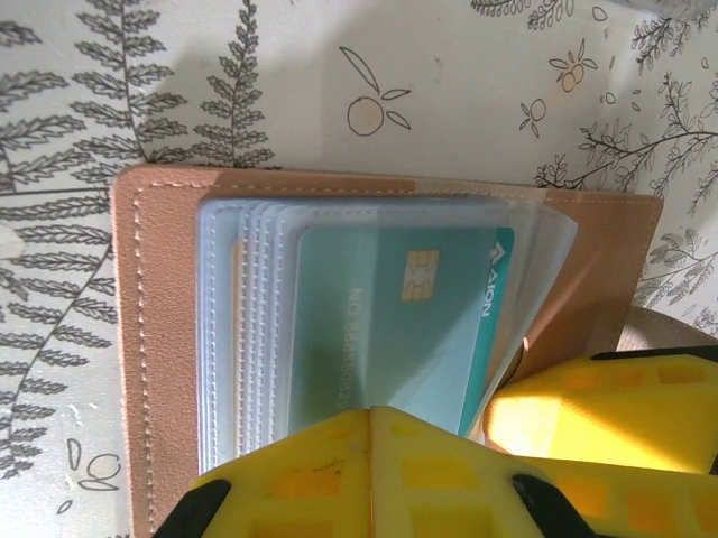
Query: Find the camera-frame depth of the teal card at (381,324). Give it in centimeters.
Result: I'd say 9.4 cm.
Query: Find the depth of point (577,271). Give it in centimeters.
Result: I'd say 13.6 cm.
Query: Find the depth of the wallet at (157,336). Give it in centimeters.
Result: I'd say 8.1 cm.
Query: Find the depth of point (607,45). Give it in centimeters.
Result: I'd say 12.0 cm.
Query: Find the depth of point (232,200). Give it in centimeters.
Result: I'd say 7.7 cm.
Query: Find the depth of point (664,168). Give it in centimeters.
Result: I'd say 15.4 cm.
